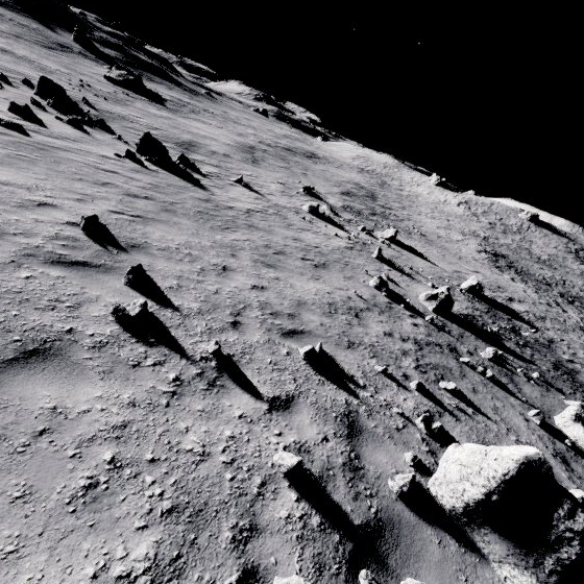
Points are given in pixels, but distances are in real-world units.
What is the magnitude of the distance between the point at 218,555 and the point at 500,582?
10.9 feet

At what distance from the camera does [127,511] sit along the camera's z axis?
2687mm

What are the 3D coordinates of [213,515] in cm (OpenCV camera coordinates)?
(-68, 195, 295)

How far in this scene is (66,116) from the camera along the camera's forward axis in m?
20.2

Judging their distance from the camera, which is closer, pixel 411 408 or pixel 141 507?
pixel 141 507

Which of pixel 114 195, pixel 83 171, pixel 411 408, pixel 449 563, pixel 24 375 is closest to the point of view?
pixel 24 375

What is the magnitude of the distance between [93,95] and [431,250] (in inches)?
1346

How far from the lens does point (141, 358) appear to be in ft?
14.2

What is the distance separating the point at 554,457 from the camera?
24.7 feet

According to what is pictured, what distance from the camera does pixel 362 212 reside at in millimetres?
32954

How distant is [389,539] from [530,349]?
16196mm

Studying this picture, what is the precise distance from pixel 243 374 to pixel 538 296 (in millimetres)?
35967

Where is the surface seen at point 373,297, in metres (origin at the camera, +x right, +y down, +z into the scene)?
(3.14, 0.20, 12.71)

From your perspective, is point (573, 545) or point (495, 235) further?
point (495, 235)

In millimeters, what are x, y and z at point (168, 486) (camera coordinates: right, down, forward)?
(-1093, 1722, 3005)

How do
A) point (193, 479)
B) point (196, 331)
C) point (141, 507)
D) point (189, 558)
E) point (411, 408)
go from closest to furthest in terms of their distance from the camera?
point (189, 558), point (141, 507), point (193, 479), point (196, 331), point (411, 408)

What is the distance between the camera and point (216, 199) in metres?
16.3

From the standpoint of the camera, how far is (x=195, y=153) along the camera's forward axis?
87.5 feet

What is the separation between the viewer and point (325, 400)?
209 inches

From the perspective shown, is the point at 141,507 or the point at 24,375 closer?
the point at 141,507

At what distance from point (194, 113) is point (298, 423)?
198ft

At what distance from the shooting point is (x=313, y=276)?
459 inches

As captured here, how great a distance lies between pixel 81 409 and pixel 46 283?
2.52 m
